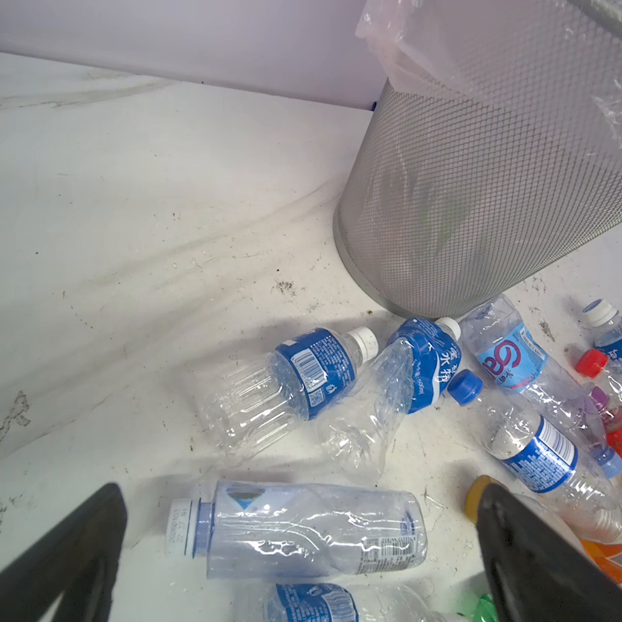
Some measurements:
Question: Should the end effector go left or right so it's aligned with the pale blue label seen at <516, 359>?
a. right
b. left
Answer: a

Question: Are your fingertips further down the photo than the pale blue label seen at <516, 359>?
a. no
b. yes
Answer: b

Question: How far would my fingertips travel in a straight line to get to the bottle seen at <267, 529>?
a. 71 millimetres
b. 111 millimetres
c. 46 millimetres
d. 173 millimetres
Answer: d

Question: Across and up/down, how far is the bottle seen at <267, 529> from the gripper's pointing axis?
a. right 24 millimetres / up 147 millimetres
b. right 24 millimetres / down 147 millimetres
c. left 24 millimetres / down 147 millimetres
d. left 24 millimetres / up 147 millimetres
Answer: c

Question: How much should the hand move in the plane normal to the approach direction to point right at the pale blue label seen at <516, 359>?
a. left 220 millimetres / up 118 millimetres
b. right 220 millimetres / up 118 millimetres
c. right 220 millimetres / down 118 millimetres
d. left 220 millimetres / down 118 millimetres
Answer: c

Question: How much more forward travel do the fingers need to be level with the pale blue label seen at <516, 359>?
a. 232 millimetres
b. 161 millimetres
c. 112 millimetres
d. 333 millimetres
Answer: a

